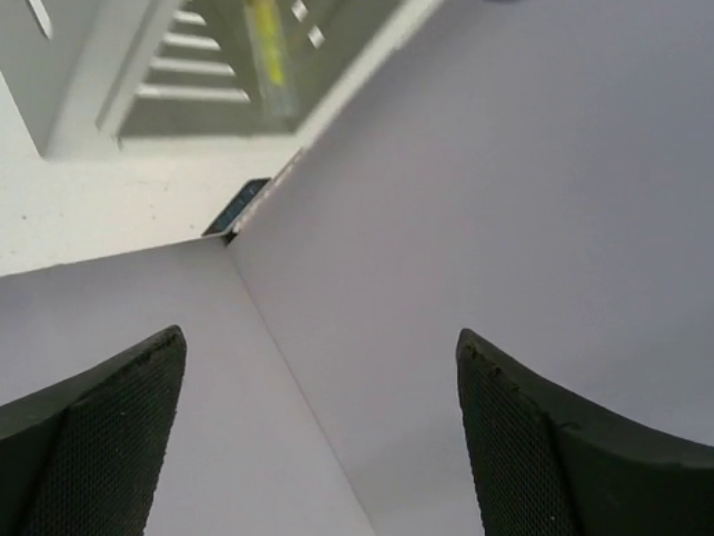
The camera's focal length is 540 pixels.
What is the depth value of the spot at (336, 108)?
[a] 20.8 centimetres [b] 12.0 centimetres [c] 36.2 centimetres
[a] 20.8 centimetres
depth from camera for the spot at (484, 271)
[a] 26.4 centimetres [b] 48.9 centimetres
[b] 48.9 centimetres
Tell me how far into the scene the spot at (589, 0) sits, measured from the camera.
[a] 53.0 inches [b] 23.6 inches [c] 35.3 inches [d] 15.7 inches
[d] 15.7 inches
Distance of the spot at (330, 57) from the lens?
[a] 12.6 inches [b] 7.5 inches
[b] 7.5 inches
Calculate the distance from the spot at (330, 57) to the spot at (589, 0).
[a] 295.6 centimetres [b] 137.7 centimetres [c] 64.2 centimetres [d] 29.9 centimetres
[d] 29.9 centimetres
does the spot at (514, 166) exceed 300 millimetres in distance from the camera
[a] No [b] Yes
[b] Yes
